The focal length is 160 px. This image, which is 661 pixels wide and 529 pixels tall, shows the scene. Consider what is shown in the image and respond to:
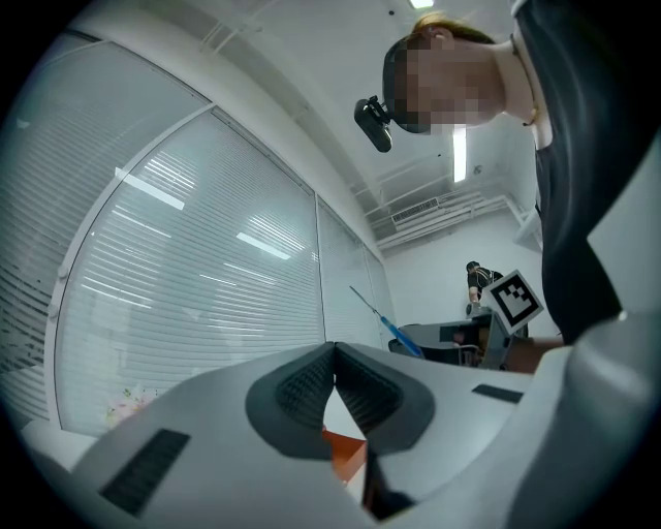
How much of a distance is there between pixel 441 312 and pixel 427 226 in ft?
4.839

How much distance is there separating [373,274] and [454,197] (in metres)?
2.128

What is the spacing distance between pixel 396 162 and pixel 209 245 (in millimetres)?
2578

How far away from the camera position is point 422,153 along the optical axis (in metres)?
1.849

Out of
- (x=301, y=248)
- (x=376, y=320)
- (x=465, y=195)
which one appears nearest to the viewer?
(x=301, y=248)

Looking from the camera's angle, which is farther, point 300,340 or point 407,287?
point 407,287

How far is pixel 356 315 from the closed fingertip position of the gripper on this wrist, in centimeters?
126.7

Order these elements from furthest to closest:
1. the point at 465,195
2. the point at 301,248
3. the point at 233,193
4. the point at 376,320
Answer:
1. the point at 465,195
2. the point at 376,320
3. the point at 301,248
4. the point at 233,193

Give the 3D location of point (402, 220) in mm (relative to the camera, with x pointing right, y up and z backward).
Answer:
(1259, 773, -2546)

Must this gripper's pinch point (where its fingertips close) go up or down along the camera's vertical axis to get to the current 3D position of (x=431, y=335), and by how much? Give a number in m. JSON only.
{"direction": "down", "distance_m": 0.026}

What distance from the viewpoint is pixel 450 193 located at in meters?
2.235

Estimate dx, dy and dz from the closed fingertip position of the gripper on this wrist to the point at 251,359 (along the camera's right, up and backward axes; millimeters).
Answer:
(-300, -297, -377)

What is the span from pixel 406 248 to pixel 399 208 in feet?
2.671

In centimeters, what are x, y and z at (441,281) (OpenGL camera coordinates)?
(189.9, -29.5, -233.6)

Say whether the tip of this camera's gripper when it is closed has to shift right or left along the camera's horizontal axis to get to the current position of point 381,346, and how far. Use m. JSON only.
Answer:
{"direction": "right", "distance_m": 0.560}

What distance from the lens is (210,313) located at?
1.390ft

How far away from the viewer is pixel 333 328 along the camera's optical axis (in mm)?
956

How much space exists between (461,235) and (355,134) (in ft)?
8.135

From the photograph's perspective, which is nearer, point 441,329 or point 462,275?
point 441,329

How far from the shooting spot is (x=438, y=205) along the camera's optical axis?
2.268m

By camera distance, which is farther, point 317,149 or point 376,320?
point 317,149

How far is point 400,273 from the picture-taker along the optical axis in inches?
109.65

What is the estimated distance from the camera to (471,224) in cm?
229.1

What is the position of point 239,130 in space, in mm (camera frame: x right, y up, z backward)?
(-595, 870, -736)

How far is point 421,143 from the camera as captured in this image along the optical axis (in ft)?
5.577

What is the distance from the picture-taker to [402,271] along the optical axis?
2.785 m

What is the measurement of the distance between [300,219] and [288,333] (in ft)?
2.406
